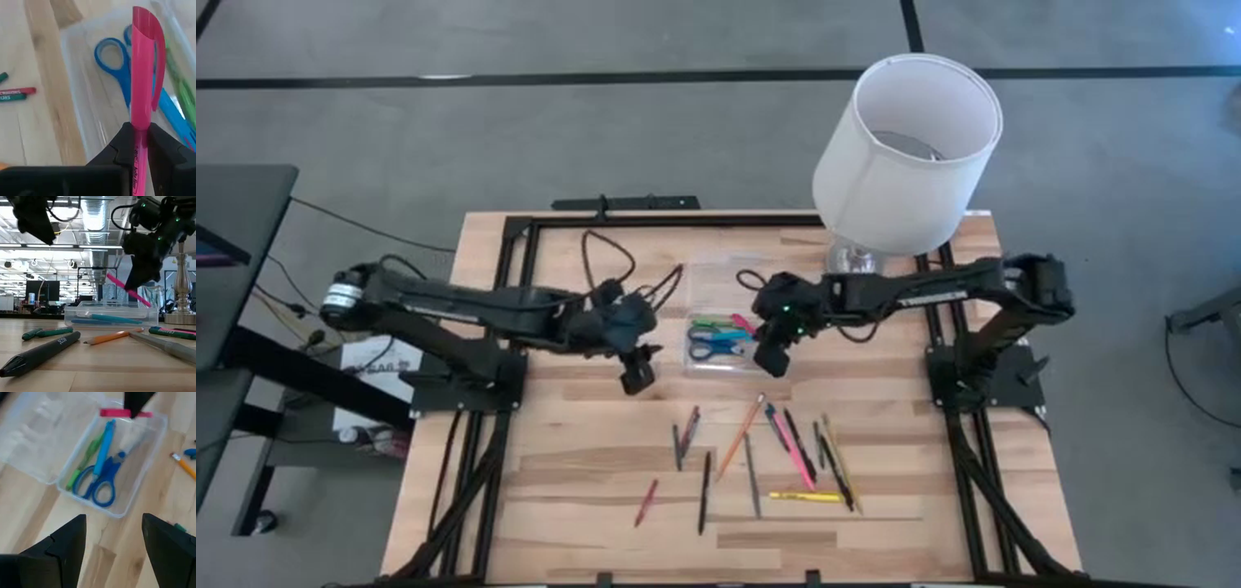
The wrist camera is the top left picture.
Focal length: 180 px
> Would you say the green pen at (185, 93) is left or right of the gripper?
right
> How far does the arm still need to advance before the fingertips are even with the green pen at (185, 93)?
about 8.5 cm
